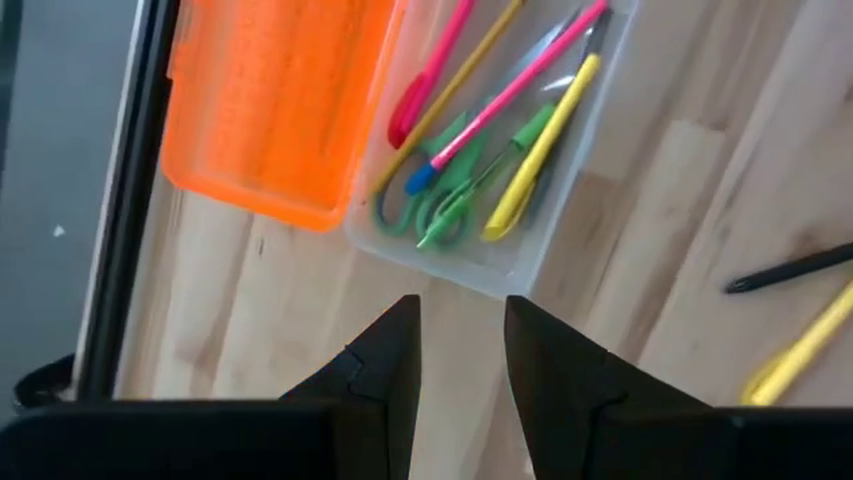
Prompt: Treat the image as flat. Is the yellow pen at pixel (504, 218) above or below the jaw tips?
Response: above

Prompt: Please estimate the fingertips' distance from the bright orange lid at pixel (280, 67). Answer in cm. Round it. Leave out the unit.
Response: 27

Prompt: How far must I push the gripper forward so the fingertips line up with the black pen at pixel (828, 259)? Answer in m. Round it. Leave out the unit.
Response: 0.16

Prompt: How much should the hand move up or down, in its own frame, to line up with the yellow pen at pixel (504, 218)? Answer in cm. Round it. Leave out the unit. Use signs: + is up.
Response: -3

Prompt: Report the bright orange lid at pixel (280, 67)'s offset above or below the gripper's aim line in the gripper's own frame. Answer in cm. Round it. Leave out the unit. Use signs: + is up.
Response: 7

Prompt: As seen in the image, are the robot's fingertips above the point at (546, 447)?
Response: yes

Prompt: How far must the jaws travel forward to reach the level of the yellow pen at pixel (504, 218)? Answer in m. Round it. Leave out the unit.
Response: 0.19

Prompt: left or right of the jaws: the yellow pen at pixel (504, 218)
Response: right

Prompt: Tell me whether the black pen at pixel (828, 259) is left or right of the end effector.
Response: right

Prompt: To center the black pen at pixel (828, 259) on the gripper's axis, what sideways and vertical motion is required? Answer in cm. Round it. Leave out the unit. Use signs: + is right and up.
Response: (24, -5)

